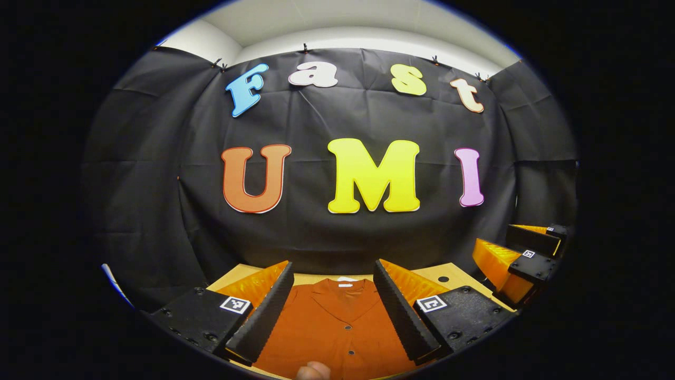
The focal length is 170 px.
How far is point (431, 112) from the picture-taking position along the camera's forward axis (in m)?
0.597

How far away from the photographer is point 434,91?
596 millimetres

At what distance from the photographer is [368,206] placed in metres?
0.606

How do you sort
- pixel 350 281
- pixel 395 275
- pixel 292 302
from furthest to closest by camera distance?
1. pixel 350 281
2. pixel 292 302
3. pixel 395 275

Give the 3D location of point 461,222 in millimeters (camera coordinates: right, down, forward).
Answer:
(574, 148, 617)

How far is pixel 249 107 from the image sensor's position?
59.1cm

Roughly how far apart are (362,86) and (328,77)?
0.526 ft

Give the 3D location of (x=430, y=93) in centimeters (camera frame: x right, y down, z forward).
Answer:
(46.2, -56.7, 59.5)

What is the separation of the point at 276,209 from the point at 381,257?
492mm

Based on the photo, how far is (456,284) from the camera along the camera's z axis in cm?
48.2

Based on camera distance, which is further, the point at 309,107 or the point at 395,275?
the point at 309,107

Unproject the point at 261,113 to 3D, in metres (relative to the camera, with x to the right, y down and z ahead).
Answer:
(-0.325, -0.394, 0.600)

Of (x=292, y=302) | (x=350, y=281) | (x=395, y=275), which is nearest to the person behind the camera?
(x=395, y=275)

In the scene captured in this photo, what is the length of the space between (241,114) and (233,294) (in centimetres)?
80.1

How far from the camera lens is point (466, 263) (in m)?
0.634

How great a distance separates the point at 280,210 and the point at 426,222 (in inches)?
22.87

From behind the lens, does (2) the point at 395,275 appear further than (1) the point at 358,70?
No

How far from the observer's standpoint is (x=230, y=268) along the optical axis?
687 mm

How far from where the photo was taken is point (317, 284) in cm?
60.5

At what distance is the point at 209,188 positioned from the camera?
1.929 ft

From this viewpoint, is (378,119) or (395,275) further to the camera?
(378,119)

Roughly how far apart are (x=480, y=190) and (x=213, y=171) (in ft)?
4.082

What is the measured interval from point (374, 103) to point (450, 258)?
0.909 meters
